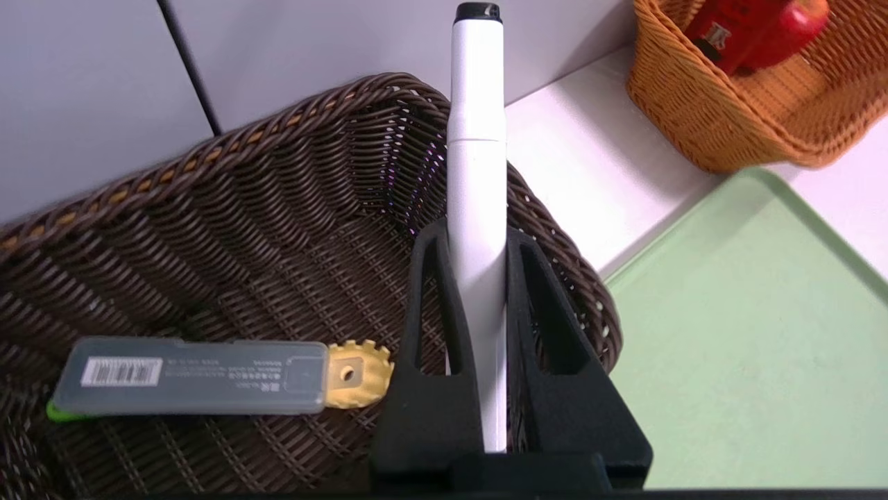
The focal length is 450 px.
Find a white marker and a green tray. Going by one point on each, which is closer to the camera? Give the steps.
White marker: pixel (476, 160), depth ≈ 15.5 cm
Green tray: pixel (748, 334), depth ≈ 34.8 cm
Comparison: 15.5 < 34.8
Closer: white marker
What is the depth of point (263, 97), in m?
0.214
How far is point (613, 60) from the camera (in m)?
0.443
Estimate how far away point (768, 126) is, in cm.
32.6
